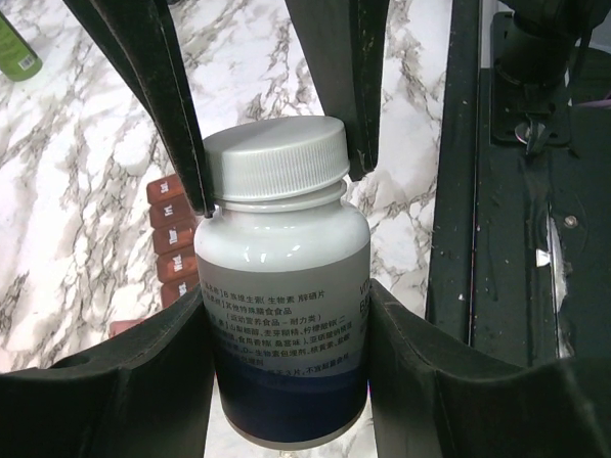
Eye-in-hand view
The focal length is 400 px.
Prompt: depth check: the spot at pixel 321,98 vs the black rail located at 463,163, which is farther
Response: black rail located at 463,163

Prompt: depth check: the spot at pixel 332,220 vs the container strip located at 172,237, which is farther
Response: container strip located at 172,237

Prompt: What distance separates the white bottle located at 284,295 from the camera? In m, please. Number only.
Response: 0.096

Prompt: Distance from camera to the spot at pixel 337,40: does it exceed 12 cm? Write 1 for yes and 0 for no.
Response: 0

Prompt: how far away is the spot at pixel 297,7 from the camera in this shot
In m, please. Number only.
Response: 0.110

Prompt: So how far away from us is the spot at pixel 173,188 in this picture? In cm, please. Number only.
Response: 38.8

